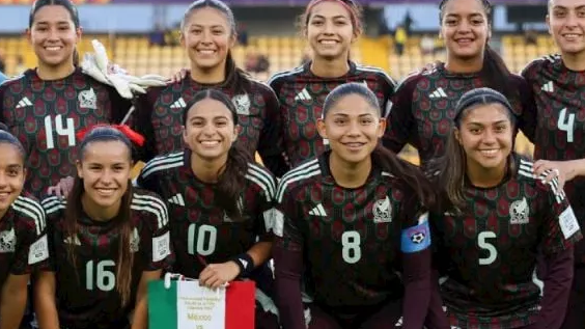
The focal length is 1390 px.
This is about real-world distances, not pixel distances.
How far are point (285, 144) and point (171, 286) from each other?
0.96 meters

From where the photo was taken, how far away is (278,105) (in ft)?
19.6

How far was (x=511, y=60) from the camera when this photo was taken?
35.2 m

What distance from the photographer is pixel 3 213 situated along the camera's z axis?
5.24 metres

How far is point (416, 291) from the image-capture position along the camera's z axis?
208 inches

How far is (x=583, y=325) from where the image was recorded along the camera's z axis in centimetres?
571

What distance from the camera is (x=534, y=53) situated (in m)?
34.9

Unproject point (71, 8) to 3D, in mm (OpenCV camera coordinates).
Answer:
(-946, -665, 5923)

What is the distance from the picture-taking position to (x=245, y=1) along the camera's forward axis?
3455 cm

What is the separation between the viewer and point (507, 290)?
5.43 m

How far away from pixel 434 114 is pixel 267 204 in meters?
0.88

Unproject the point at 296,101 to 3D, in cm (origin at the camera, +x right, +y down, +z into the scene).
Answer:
(2, -27, 595)

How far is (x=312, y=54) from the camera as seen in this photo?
5.96 metres

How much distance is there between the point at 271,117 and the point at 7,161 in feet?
4.16

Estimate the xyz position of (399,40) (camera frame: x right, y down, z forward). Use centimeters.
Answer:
(273, -314, 3539)

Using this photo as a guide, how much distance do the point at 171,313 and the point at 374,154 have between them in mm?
1008

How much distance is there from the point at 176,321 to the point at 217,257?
36 cm

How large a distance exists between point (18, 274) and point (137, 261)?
1.50ft
